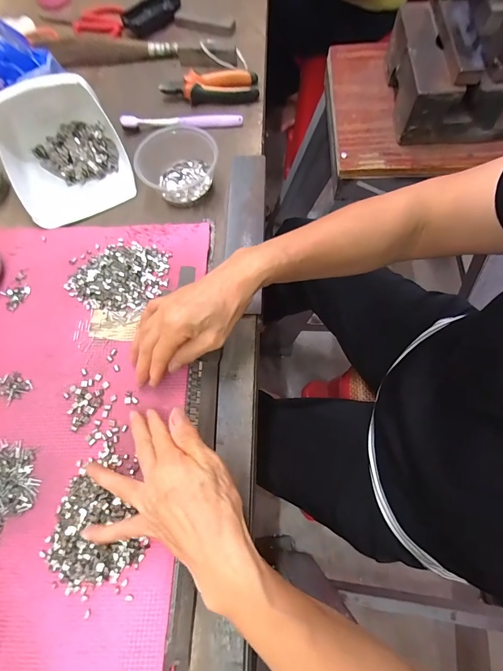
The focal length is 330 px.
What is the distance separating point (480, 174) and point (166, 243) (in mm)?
340

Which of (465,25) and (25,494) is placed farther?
(465,25)

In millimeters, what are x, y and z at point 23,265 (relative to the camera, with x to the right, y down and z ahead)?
(-295, -90, 425)

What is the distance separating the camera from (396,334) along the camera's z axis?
1.774 ft

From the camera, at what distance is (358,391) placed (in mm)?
601

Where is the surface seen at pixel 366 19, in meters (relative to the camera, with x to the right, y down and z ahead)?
(0.317, -0.872, 0.906)

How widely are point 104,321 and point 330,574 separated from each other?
0.896 metres

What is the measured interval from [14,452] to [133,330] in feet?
0.572

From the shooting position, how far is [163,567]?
304 millimetres

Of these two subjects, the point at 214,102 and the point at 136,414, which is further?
the point at 214,102

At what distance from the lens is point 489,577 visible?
0.253 meters

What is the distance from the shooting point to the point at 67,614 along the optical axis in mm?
294

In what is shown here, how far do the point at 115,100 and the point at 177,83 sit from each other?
119mm

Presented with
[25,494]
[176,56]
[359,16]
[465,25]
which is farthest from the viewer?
[359,16]

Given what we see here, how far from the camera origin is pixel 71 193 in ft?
1.539

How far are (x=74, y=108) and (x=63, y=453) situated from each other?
487 millimetres

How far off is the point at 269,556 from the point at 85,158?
978 mm

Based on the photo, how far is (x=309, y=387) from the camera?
3.305 ft

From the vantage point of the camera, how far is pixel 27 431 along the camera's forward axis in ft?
1.155

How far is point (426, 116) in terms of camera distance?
1.548 feet

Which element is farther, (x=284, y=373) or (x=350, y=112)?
(x=284, y=373)

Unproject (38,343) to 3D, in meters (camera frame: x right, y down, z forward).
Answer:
(-0.252, 0.009, 0.388)

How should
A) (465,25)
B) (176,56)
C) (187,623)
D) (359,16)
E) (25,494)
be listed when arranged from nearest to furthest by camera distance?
1. (187,623)
2. (25,494)
3. (465,25)
4. (176,56)
5. (359,16)
